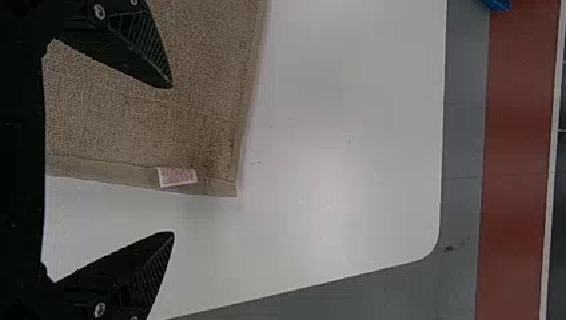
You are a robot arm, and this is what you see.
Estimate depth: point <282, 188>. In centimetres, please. 30 centimetres.
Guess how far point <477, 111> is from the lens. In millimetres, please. Point <477, 111> sits about 1745 millimetres away.
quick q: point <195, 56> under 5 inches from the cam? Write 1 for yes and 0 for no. 0
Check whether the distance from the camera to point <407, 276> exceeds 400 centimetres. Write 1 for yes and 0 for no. 0
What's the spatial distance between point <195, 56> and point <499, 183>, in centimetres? ~222 centimetres
